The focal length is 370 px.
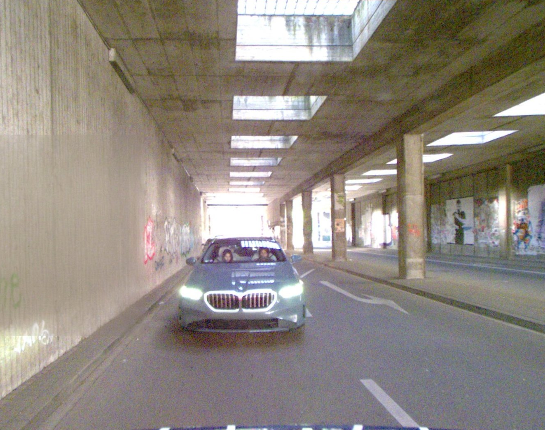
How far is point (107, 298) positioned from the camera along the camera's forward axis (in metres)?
6.10

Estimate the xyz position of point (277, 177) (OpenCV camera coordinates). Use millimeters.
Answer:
(119, -2133, 22485)

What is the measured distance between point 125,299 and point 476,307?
6.90m

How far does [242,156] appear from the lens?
52.3ft

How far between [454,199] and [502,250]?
4.97 metres

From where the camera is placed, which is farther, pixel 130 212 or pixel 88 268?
pixel 130 212

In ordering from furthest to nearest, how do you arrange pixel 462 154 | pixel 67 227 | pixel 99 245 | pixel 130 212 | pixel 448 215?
pixel 448 215
pixel 462 154
pixel 130 212
pixel 99 245
pixel 67 227

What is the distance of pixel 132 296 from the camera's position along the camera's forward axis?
7807 mm

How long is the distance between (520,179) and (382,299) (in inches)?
525

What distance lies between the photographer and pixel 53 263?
4235 millimetres

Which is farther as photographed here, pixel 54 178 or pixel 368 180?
pixel 368 180

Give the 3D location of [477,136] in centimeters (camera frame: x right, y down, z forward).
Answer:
(792, -302, 1607)

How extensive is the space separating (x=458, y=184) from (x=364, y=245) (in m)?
15.7

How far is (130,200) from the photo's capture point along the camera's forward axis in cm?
804

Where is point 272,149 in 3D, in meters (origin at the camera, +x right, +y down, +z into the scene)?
(-0.15, -2.52, 15.04)

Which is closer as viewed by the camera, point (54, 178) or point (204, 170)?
point (54, 178)

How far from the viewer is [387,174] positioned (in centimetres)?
2353

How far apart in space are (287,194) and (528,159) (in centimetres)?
1716

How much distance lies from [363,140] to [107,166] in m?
9.60

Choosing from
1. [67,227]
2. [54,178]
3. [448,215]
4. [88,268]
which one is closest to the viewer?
[54,178]

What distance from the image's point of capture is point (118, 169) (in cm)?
710

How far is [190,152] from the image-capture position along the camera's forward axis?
14.9 m

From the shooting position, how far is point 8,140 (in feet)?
11.3
